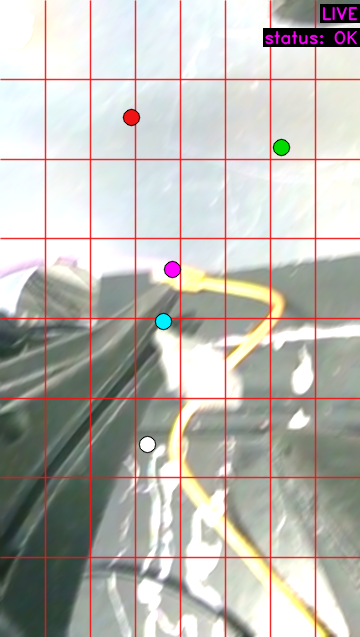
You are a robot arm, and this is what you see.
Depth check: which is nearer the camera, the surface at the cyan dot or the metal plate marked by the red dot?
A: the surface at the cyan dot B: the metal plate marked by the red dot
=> A
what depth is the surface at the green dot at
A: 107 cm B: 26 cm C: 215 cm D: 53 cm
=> D
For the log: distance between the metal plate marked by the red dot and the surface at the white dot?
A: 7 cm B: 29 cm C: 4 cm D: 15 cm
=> B
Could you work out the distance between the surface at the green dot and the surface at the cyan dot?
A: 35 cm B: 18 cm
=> A
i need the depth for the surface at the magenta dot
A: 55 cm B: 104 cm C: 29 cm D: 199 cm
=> A
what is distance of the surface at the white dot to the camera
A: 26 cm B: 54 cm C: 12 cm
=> B
